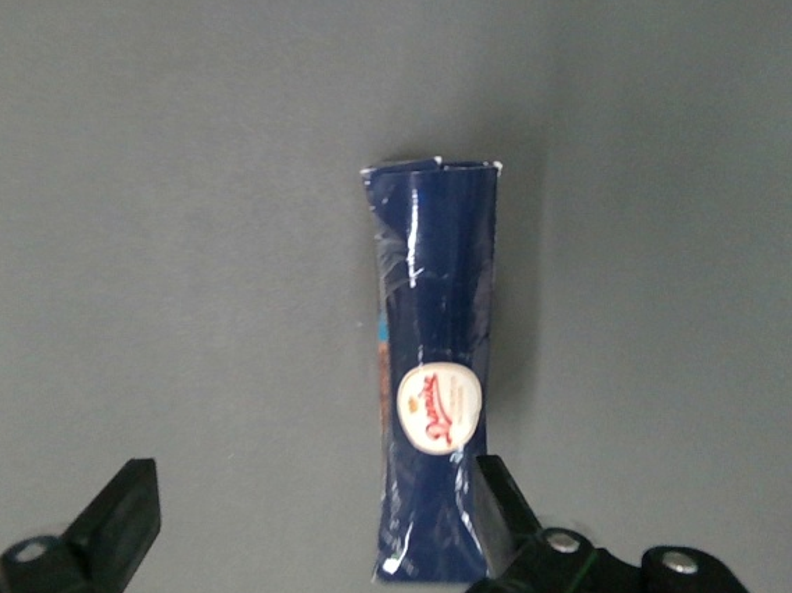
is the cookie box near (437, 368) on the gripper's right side yes
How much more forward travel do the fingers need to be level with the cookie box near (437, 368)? 0.054 m
